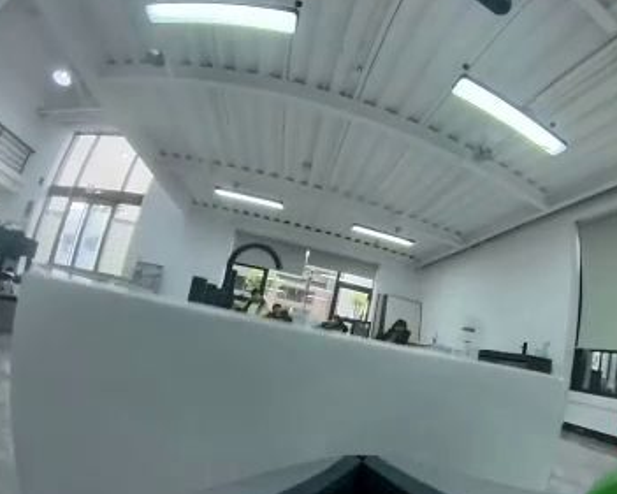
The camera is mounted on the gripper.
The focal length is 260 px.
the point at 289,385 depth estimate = 0.21 m
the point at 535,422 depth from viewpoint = 0.22 m
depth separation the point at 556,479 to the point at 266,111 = 2.62 m
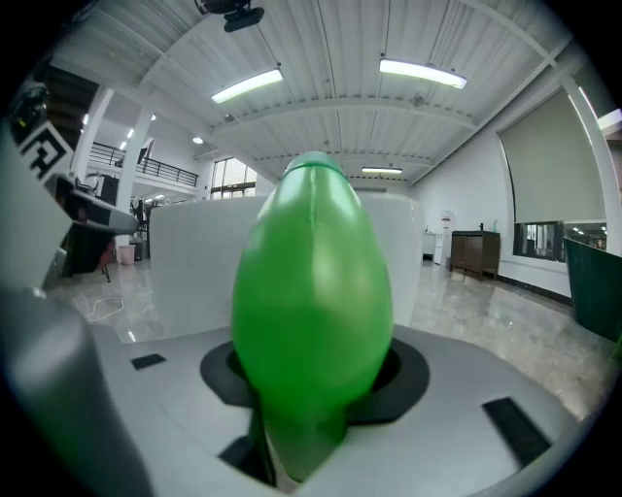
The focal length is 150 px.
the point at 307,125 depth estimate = 2.86 m
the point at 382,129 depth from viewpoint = 2.68 m
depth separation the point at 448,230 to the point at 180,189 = 3.46 m
